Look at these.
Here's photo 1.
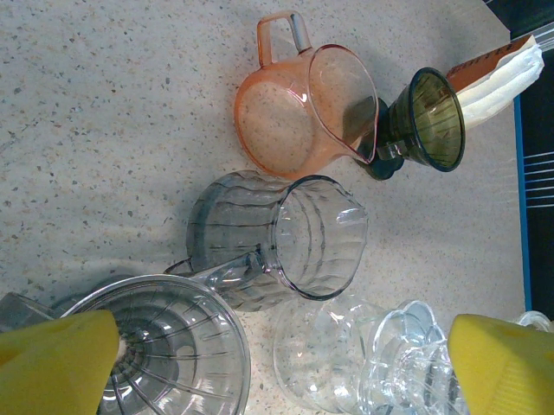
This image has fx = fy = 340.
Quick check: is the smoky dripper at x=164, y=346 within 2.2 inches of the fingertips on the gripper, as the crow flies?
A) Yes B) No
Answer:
B
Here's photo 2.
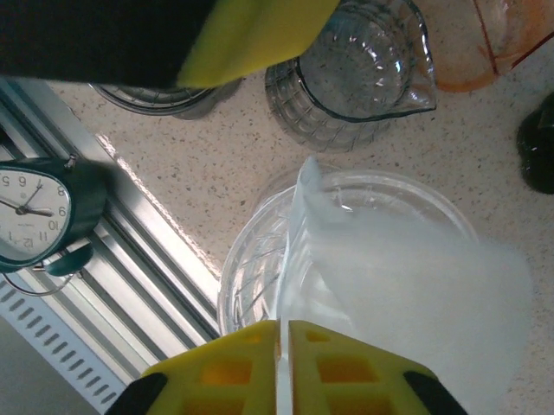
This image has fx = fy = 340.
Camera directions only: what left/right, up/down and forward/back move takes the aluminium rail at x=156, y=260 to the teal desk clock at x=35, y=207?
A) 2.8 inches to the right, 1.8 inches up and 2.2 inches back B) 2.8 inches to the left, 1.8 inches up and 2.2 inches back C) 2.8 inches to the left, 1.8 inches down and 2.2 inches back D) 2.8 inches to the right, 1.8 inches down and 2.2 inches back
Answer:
B
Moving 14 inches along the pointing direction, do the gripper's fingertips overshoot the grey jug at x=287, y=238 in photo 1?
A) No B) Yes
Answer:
B
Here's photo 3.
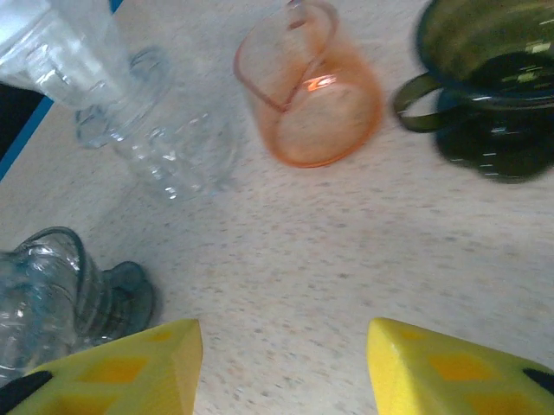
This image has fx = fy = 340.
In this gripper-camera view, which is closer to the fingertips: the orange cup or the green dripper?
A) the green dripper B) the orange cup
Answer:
A
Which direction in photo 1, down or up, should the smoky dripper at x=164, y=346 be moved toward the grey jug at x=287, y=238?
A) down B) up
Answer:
B
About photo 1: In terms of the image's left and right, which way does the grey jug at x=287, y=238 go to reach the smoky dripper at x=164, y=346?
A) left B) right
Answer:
A
